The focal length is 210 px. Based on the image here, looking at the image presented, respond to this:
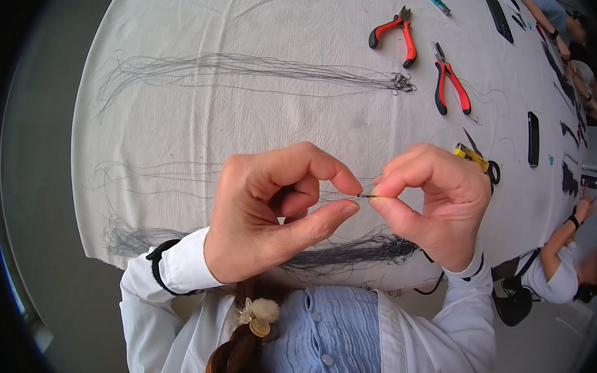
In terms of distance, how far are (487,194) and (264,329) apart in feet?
0.668

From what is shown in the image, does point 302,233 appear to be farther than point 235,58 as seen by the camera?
No

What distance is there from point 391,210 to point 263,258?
80mm

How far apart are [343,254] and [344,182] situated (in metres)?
0.176

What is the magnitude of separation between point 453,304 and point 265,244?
0.950ft

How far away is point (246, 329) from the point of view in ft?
0.497

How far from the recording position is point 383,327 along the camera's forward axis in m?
0.167

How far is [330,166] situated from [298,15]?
0.780 feet

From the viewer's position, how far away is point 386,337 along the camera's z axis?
152 millimetres

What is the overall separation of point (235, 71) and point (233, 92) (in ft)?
0.091

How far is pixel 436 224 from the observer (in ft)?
0.354

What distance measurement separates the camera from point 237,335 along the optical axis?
143 millimetres

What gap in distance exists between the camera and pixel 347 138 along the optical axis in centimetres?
24.1

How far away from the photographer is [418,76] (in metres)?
0.231

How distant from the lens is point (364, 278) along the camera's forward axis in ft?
0.900

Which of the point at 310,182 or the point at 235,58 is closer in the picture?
the point at 310,182

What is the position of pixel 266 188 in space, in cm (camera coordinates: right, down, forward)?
(-1.7, 0.1, 10.7)

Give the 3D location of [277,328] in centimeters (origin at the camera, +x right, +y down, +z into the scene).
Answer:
(-2.5, 14.7, 18.2)

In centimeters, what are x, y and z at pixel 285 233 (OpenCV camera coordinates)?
(-0.8, 2.6, 11.7)

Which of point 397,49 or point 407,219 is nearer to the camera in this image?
point 407,219

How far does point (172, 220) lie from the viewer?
24.6 centimetres
